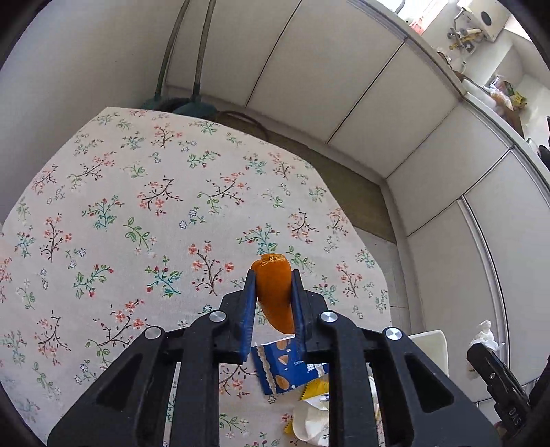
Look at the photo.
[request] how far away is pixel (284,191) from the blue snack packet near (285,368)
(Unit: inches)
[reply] 9.8 in
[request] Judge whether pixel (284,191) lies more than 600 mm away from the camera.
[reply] nope
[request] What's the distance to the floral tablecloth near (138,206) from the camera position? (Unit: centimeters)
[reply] 21.0 cm
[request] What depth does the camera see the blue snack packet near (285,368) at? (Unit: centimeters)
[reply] 17.3 cm
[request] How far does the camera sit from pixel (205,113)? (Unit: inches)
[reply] 25.4 in
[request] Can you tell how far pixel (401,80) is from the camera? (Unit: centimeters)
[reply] 59.6 cm
